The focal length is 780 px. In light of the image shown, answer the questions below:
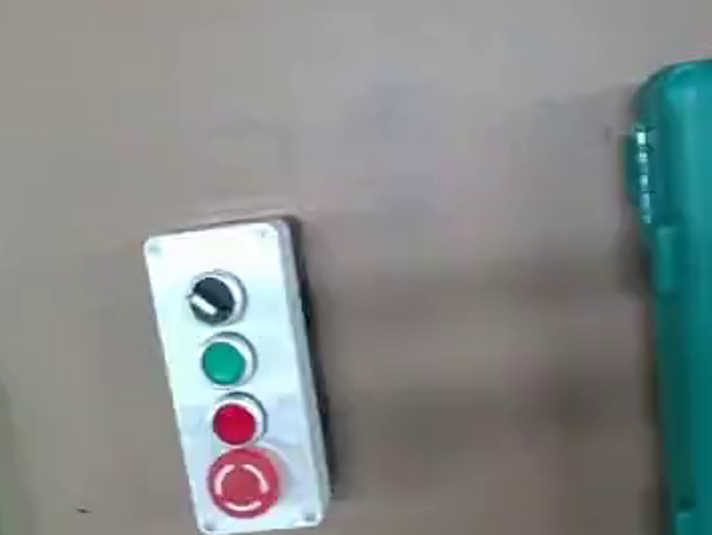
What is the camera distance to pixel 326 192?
18.42 inches

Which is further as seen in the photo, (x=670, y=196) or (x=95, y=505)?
(x=95, y=505)

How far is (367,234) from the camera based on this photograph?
0.468m

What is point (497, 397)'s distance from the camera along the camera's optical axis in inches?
18.56

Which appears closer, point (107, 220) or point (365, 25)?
point (365, 25)

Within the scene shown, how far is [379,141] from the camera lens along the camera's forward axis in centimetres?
46.1

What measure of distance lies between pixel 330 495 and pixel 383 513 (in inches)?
1.40

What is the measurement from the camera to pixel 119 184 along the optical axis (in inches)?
18.99

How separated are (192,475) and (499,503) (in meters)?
0.192

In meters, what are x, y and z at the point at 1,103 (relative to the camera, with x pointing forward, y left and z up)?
(0.484, 0.210, 0.096)

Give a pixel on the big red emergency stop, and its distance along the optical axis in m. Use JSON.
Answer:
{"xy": [244, 485], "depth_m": 0.411}

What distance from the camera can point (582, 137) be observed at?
0.447 meters

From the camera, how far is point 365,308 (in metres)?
0.474

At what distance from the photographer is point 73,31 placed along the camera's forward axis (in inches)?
18.64

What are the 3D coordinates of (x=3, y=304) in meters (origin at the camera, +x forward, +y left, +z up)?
(0.501, 0.220, -0.024)

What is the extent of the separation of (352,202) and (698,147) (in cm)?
19.4

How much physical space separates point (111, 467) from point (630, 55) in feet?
1.335
